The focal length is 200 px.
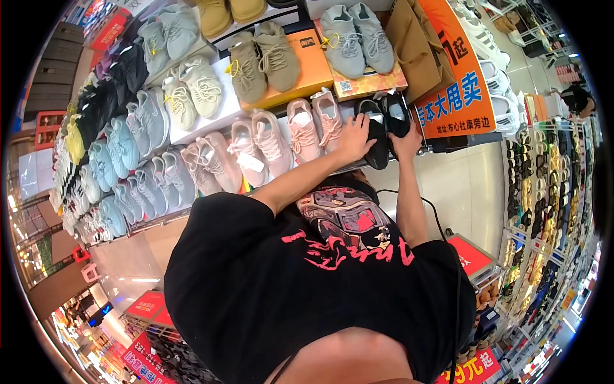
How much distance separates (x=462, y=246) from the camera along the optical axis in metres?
1.151

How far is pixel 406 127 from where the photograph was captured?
521mm

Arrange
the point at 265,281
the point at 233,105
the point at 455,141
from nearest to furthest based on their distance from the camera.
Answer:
the point at 265,281 < the point at 455,141 < the point at 233,105

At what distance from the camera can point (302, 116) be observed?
21.04 inches

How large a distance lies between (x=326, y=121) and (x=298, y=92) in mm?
129

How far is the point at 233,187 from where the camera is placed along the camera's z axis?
2.171ft

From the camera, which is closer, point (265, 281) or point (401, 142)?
point (265, 281)

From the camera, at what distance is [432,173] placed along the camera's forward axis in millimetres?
1407

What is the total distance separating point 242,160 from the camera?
1.965 ft

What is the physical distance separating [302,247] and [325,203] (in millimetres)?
183

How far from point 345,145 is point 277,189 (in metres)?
0.231

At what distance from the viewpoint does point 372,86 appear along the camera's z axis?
512 mm

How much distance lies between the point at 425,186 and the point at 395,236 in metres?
1.459

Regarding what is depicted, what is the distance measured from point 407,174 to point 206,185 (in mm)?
656

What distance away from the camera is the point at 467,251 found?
3.596 feet

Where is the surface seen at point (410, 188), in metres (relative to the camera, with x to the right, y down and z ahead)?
(0.266, -0.008, 0.466)

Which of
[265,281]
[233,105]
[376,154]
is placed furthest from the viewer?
[376,154]

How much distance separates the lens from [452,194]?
1.400 m

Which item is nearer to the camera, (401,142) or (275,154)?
(401,142)

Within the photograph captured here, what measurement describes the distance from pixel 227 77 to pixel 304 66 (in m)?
0.245

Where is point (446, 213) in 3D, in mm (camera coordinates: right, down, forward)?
(1216, 188, 1422)

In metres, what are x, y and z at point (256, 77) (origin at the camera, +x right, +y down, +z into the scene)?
(-0.143, -0.315, 0.462)
